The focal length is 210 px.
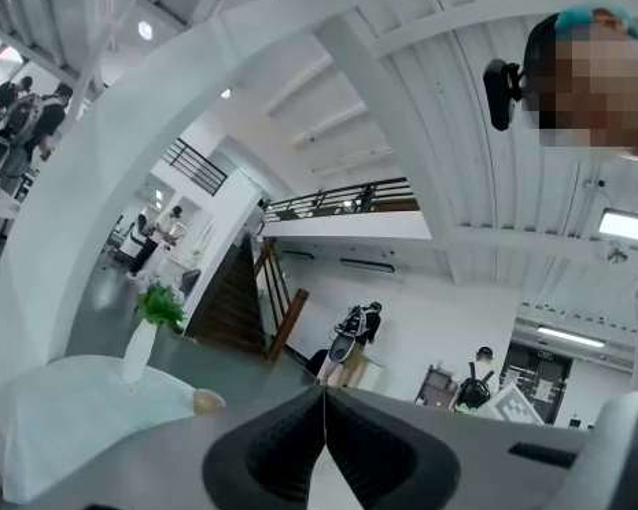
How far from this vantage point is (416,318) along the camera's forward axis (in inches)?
118.89

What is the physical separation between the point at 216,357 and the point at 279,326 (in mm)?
1148

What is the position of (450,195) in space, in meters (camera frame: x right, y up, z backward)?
(1.339, 0.649, -1.914)

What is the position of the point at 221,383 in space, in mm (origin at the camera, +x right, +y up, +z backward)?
(-1098, -1387, -1903)

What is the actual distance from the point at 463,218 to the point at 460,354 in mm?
1879

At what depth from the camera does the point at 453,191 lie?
1.85 metres

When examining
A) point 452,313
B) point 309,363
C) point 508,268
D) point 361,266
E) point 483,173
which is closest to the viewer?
point 483,173

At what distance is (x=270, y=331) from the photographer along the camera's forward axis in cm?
348.3

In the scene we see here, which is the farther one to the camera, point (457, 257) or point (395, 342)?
point (395, 342)

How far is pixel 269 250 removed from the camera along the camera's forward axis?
4.81 m

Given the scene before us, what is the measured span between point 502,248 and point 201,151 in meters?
6.64

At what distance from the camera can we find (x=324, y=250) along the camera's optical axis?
15.399ft

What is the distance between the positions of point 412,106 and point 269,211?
514.4cm

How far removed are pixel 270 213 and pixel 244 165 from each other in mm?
1580

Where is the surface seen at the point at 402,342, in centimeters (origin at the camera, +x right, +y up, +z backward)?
(133.0, -135.6, -293.8)

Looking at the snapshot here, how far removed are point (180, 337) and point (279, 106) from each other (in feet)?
19.79

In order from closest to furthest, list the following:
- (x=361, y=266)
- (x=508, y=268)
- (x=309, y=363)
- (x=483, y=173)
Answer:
(x=483, y=173), (x=508, y=268), (x=309, y=363), (x=361, y=266)

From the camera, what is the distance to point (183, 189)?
4.71 meters

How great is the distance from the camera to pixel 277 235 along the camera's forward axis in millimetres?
4802

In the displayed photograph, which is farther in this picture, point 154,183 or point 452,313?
point 154,183

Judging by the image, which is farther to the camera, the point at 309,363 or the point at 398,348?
the point at 309,363

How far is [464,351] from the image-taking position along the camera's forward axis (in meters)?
2.35

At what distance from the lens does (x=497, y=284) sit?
255.1 centimetres
